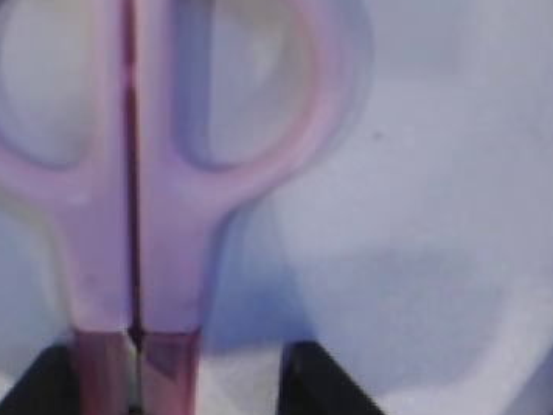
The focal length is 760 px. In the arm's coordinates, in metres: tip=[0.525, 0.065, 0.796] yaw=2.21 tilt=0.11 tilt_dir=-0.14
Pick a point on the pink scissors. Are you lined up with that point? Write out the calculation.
Pink scissors: pixel (140, 254)
Going straight down, the gripper lands at: (174, 367)
Error right in the image ~ -0.005 m
Error up in the image ~ 0.022 m
Image right, in the arm's axes = (cos(yaw), sin(yaw)) = (cos(2.21), sin(2.21)) = (-0.597, 0.803)
Image up, in the arm's axes = (-sin(yaw), cos(yaw)) = (-0.803, -0.597)
Move = error right * image right + error up * image up = -0.005 * (-0.597, 0.803) + 0.022 * (-0.803, -0.597) = (-0.015, -0.017) m
Goal = tip + move = (0.525, 0.065) + (-0.015, -0.017) = (0.510, 0.048) m
Length of the move = sqrt((-0.015)**2 + (-0.017)**2) = 0.023 m
Lined up (within 0.02 m)? 0.023 >= 0.02, so no
